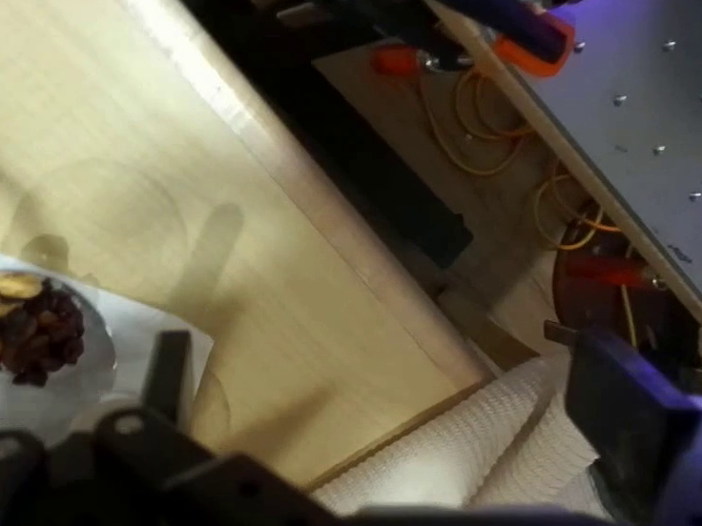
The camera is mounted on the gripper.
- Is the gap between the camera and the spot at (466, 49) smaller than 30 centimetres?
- No
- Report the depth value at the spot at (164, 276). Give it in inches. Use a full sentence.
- Seen from the camera, the spot at (164, 276) lies at a depth of 14.4 inches.
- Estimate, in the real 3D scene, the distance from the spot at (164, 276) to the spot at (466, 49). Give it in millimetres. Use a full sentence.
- Taking depth into account, the spot at (164, 276) and the spot at (466, 49) are 209 millimetres apart.
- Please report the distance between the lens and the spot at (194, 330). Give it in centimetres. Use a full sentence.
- From the lens, the spot at (194, 330) is about 36.9 centimetres away.
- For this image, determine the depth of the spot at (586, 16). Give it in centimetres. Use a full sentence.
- The estimated depth of the spot at (586, 16) from the camera is 39.2 centimetres.
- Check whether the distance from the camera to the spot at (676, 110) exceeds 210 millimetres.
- Yes
